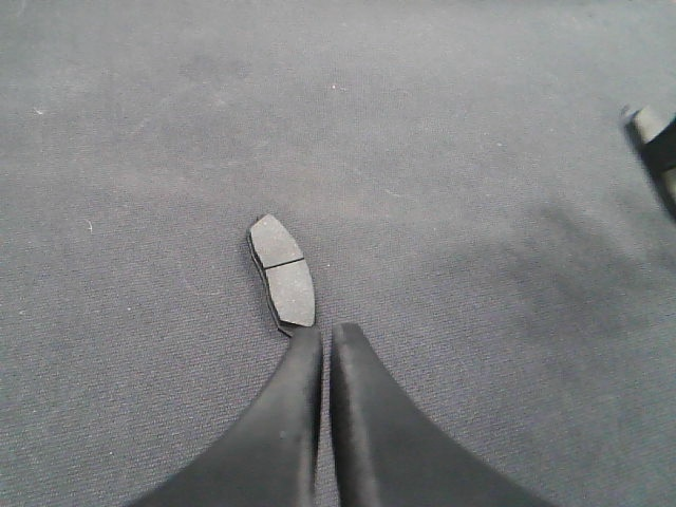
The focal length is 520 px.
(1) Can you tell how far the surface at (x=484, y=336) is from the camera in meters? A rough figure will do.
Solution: 0.39 metres.
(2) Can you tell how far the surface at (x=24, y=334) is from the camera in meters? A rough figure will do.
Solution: 0.34 metres.
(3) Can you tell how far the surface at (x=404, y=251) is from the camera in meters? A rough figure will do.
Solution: 0.43 metres.
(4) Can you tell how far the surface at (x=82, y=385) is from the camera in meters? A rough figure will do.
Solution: 0.33 metres.
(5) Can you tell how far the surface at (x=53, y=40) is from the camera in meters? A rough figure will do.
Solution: 0.53 metres.
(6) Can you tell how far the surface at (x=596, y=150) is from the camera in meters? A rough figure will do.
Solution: 0.55 metres.
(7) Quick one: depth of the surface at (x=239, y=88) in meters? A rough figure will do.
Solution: 0.53 metres.
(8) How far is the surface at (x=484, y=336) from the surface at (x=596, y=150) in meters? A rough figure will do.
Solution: 0.28 metres.
